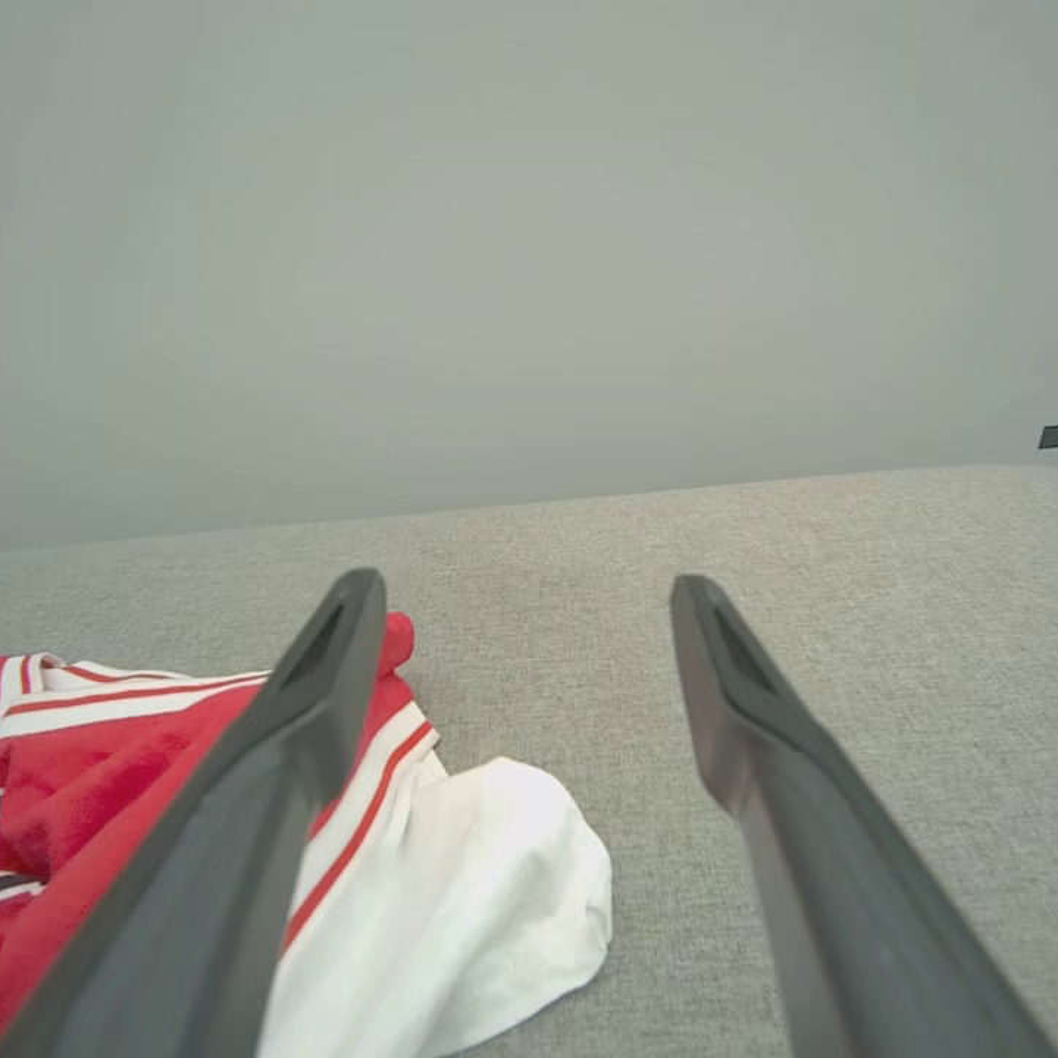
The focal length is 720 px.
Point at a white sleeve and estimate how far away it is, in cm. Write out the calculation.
Location: (454, 935)
Edge pixels: (321, 905), (609, 905)
Span in the image = 609 − 321 = 288 px
True span ≈ 7.3 cm
Depth = focal length × true span ÷ span in the image = 720 × 7.3 ÷ 288 = 18.2 cm
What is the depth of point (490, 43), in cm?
45.4
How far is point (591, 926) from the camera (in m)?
0.183
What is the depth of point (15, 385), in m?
0.614
